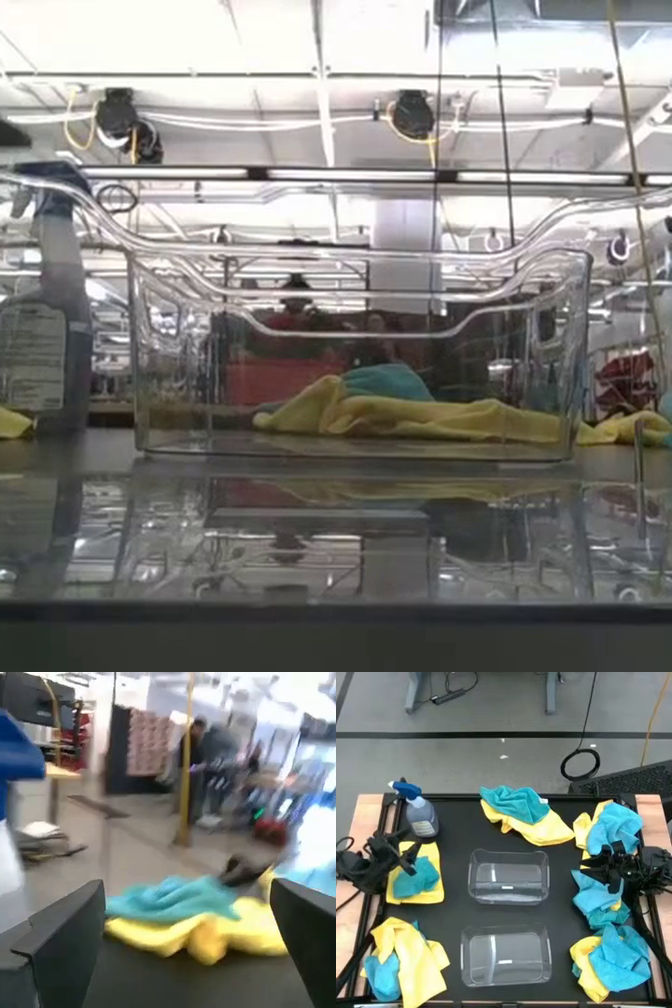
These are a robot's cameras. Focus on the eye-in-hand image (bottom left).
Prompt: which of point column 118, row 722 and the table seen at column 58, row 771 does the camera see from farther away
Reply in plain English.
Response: Looks like point column 118, row 722.

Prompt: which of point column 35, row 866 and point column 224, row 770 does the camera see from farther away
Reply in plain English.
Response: Looks like point column 224, row 770.

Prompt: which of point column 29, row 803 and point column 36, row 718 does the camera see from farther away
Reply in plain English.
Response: Looks like point column 29, row 803.

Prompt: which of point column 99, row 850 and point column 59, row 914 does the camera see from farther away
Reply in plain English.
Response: Looks like point column 99, row 850.

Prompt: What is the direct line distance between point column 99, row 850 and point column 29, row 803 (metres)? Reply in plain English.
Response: Best guess: 1.00 meters.

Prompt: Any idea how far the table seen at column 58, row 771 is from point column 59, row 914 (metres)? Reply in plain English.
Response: 1.93 meters

